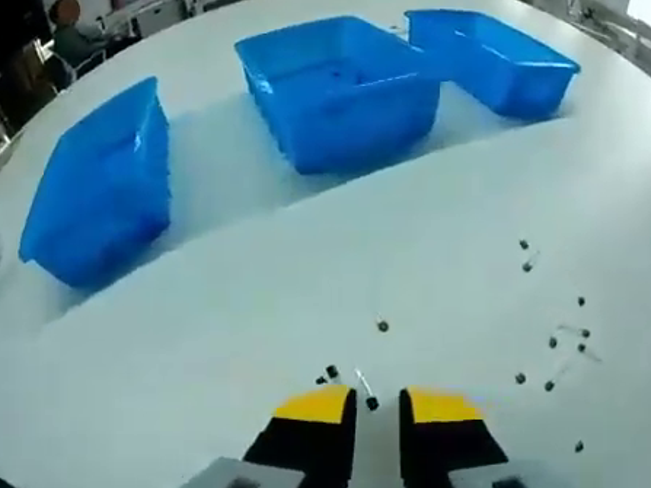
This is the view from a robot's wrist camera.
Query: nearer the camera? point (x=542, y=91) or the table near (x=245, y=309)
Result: the table near (x=245, y=309)
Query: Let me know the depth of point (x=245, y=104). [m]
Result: about 0.262 meters
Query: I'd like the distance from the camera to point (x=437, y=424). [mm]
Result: about 70 millimeters
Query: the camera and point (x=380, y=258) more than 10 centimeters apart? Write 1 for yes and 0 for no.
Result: 1
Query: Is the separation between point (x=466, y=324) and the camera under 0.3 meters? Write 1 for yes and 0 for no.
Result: 1
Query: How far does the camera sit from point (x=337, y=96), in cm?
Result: about 15.7 centimeters
